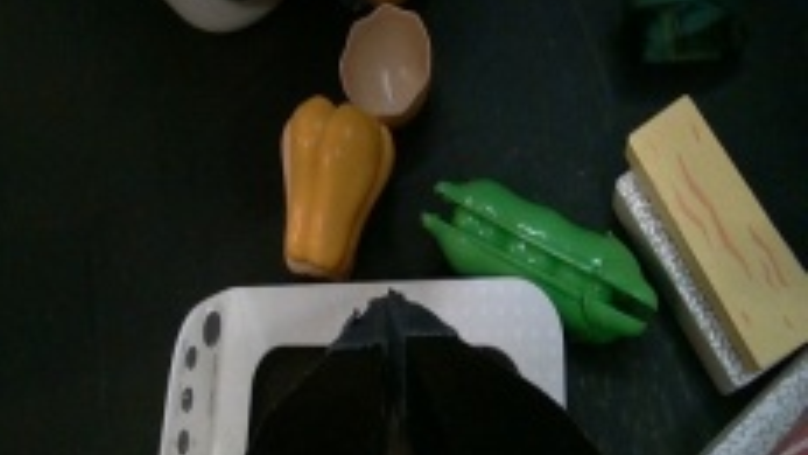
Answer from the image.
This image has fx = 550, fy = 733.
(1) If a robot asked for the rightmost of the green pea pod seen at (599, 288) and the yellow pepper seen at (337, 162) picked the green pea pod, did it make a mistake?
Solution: no
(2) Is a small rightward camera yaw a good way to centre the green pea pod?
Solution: yes
